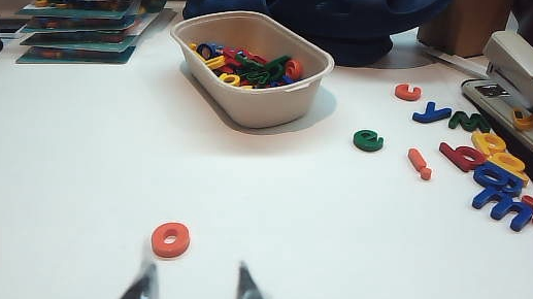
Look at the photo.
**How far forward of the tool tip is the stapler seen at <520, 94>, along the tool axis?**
~11.1 inches

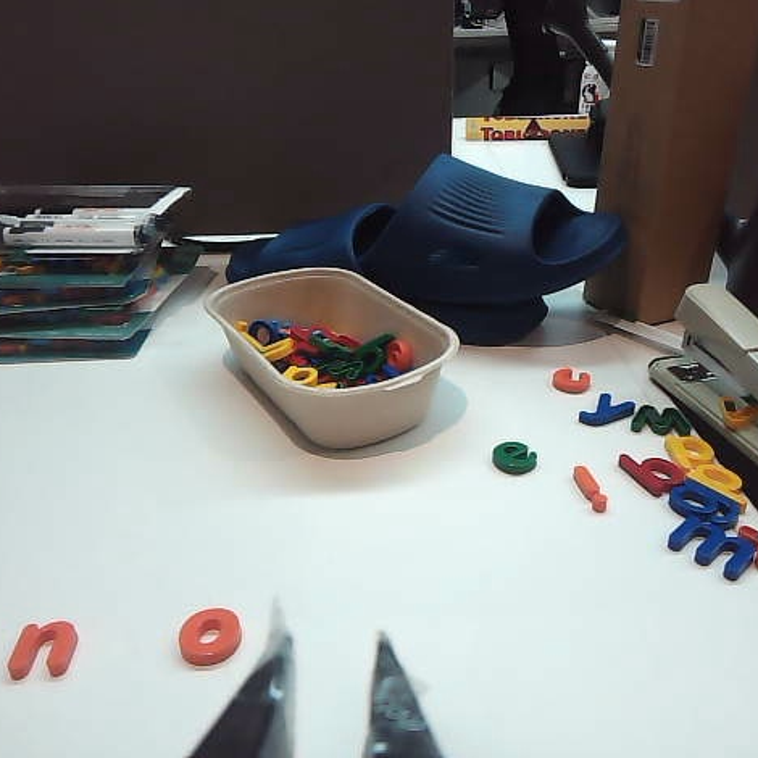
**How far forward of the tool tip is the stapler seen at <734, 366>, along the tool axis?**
~11.6 inches

